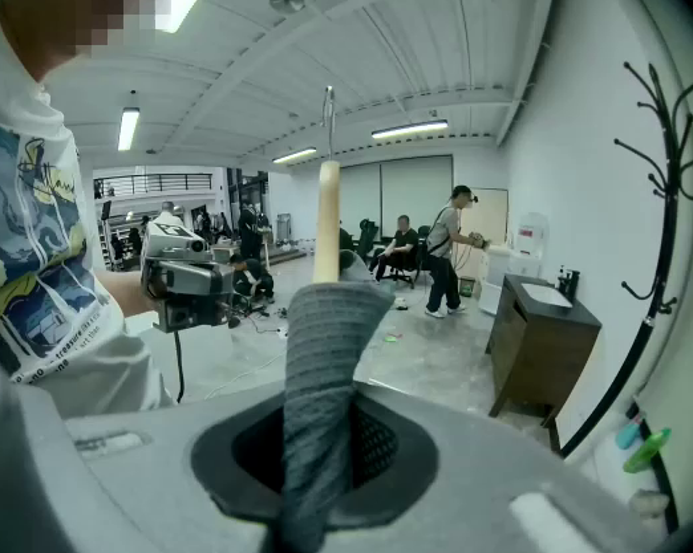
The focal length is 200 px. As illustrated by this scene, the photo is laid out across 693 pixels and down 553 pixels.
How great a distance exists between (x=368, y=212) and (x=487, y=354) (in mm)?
4151

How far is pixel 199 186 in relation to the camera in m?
4.34

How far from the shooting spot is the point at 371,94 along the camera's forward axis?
219.6 centimetres

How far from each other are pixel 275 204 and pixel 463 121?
502.6 cm

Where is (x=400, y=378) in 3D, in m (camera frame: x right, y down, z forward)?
(0.426, 0.783, 1.450)

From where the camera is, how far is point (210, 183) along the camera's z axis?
4477 mm

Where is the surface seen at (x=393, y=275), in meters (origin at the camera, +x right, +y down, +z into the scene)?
(0.824, -0.023, 3.500)

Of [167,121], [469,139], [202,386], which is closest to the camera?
[202,386]

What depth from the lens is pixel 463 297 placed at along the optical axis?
2890 millimetres

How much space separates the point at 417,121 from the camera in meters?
2.94

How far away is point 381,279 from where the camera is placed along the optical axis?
137.12 inches

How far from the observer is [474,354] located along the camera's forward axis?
5.411 ft

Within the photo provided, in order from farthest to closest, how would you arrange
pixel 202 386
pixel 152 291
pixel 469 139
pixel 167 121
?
pixel 469 139
pixel 167 121
pixel 202 386
pixel 152 291

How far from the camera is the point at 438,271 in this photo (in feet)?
7.22

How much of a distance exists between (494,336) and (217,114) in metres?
4.21

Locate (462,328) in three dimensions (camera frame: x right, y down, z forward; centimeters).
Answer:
(131.1, 57.4, 210.2)

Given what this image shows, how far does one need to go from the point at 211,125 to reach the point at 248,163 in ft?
6.23

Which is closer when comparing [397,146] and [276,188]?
[397,146]

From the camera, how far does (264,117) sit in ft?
8.23

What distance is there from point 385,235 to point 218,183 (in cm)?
467.7

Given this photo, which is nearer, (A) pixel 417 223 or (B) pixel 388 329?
(B) pixel 388 329

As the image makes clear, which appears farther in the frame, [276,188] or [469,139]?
[276,188]

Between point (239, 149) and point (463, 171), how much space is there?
4.83 m
